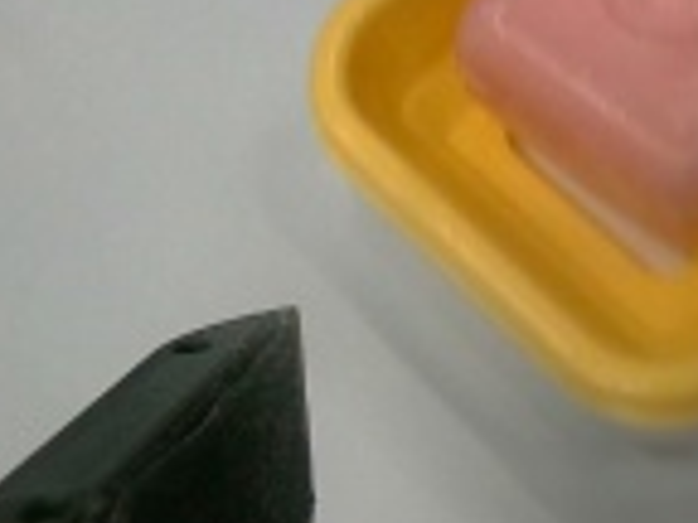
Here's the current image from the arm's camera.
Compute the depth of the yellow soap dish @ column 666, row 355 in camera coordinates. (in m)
The camera is 0.147 m from the yellow soap dish @ column 666, row 355.
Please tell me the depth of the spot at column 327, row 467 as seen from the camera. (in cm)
The depth is 19.2 cm.
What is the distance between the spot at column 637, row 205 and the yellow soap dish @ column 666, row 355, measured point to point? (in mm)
~26 mm
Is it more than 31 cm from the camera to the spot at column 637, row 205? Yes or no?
No
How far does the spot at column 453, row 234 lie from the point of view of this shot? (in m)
Looks like 0.161 m.
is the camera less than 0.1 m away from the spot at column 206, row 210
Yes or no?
No
